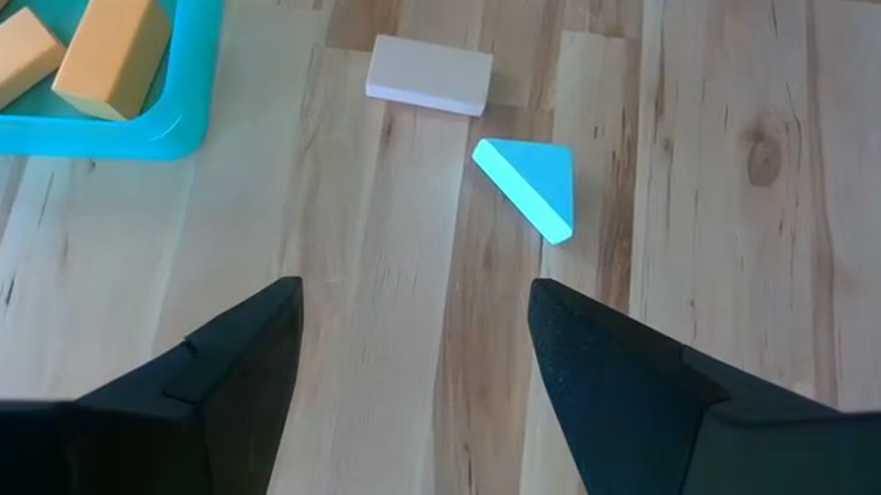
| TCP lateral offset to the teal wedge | 58 millimeters to the right. |
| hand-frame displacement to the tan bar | 141 millimeters to the left, 45 millimeters up and 156 millimeters forward. |
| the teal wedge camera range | 230 millimeters. |
